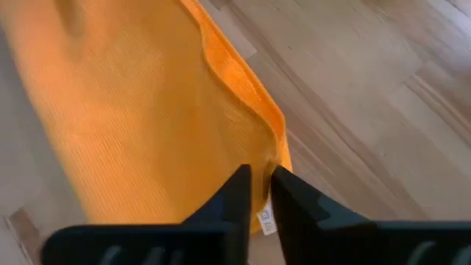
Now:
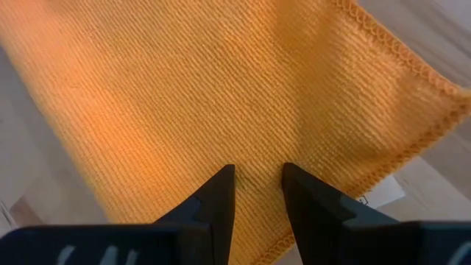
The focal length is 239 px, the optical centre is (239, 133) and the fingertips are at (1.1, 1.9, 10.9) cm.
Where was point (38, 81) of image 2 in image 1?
[54, 128]
